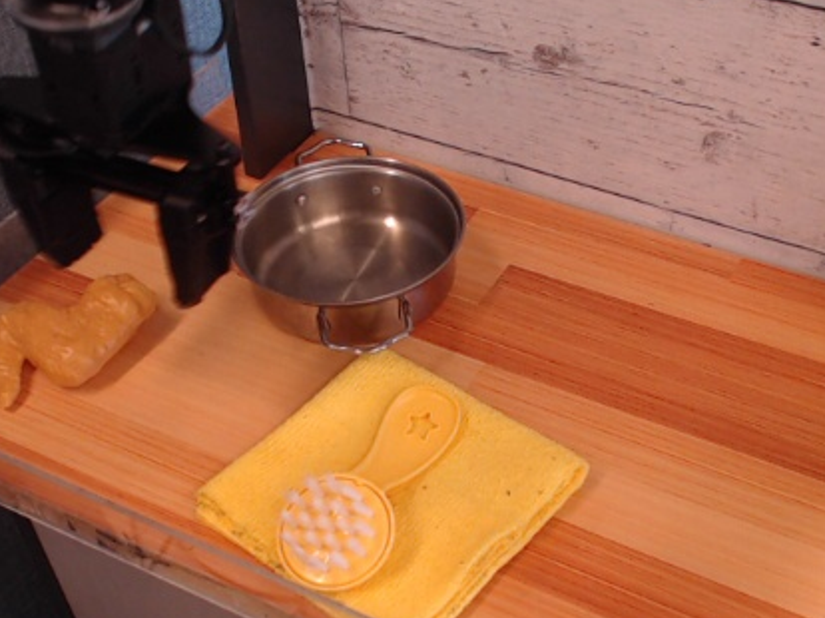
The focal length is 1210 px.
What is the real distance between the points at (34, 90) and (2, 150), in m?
0.023
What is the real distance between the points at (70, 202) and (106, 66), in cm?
8.4
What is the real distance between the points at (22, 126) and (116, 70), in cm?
5.8
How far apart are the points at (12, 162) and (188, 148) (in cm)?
7.0
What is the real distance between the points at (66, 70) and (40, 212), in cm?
6.8
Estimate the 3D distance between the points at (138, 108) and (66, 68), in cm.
2.6
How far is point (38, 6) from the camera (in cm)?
36.5
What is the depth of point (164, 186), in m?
0.409
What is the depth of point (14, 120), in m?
0.420
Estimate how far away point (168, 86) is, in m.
0.410
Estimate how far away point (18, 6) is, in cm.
36.4
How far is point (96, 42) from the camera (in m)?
0.369
